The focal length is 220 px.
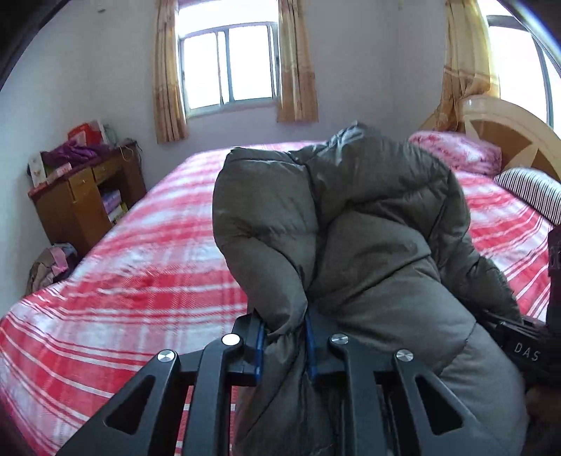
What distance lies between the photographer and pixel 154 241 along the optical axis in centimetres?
39.0

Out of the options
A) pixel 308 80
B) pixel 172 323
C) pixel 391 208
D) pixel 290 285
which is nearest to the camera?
pixel 290 285

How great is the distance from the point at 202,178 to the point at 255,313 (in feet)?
2.462

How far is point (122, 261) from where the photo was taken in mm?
335

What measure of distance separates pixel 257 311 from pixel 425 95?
7.410 feet

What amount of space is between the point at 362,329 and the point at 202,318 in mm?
208

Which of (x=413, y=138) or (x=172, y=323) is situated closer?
(x=172, y=323)

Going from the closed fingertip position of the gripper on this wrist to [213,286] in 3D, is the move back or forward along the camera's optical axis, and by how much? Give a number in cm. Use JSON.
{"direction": "forward", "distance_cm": 16.1}

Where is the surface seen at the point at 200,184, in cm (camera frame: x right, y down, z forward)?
(-27.8, -19.4, 67.8)

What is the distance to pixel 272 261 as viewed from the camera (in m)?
0.102

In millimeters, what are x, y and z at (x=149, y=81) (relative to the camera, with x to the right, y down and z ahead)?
(-1341, -1611, 1409)

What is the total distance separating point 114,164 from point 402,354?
2.139 m

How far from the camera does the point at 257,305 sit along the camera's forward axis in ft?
0.308

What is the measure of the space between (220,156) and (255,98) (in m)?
1.188

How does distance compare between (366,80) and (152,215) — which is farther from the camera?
(366,80)

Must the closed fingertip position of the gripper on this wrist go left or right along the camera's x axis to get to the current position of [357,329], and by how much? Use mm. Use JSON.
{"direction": "right", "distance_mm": 39}

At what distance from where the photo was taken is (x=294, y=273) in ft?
0.340

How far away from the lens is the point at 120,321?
0.224 meters

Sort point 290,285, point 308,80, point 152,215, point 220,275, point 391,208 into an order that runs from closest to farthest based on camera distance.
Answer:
1. point 290,285
2. point 391,208
3. point 220,275
4. point 152,215
5. point 308,80

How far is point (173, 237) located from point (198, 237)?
59mm

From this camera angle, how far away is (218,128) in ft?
6.061

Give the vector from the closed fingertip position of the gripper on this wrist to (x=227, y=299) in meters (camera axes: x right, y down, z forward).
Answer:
(-0.072, 0.042, 0.140)

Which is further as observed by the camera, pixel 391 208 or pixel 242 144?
pixel 242 144

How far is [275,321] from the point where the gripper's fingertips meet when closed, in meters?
0.041

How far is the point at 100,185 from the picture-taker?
130.9 centimetres

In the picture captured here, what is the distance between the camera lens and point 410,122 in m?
1.690

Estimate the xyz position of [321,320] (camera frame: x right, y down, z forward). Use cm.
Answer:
(1.8, 3.5, 9.2)
